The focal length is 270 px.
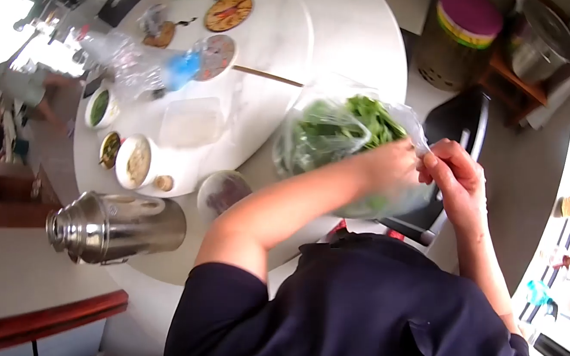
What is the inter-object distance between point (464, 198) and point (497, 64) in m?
1.09

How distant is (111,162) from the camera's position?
68.5 centimetres

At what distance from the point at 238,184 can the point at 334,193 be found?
0.29 m

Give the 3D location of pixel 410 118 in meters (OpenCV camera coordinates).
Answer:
(0.142, -0.069, 0.273)

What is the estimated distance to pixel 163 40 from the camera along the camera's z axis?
75.0cm

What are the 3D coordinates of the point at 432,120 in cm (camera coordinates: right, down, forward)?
(43.8, -17.8, 69.0)

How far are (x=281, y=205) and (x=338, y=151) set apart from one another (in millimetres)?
136

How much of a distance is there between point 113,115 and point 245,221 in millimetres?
714

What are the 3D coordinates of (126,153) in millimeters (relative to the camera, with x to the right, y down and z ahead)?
(-461, -75, 667)

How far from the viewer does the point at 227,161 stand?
2.116 ft

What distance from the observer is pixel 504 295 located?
0.852 ft

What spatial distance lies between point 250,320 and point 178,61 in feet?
2.14

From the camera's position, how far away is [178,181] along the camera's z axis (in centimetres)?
67.7

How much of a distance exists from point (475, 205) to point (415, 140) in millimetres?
104

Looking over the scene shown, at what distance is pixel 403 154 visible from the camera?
15.07 inches

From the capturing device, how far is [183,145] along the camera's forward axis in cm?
67.2

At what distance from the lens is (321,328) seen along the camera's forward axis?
19.3 centimetres

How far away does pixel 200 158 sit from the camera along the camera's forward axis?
662mm
